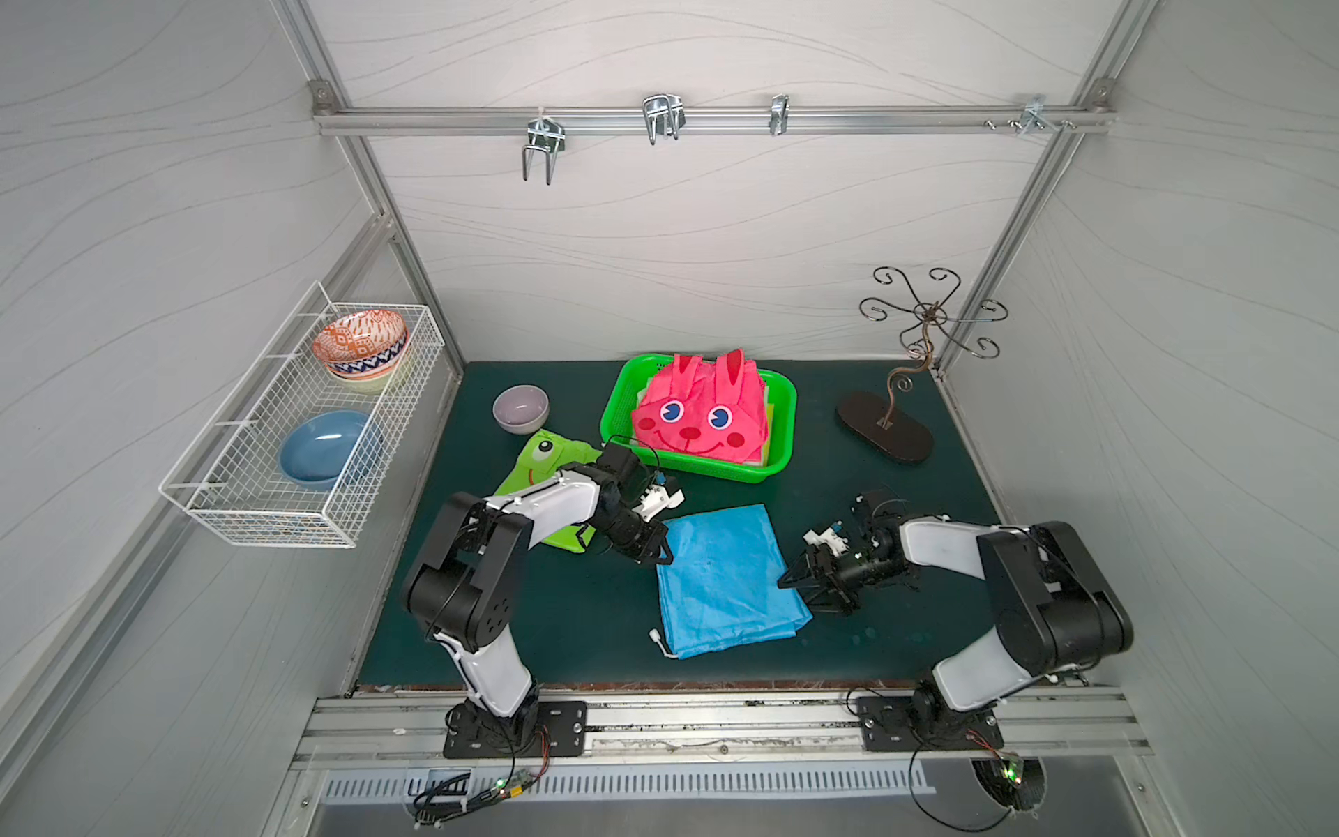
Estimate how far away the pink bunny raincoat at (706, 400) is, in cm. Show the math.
Opposite edges: (644, 390), (767, 411)
Real size ≈ 25.9 cm
Size in pixels = √((767 − 644)² + (411 − 390)²) = 125 px
Focal length ≈ 510 px
Depth = focal length × real size / size in pixels = 510 × 25.9 / 125 = 105.7 cm
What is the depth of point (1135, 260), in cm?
75.5
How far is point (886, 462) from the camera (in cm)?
106.2
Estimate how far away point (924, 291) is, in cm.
90.6
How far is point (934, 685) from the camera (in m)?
0.665
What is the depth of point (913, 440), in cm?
106.7
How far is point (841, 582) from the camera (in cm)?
79.0
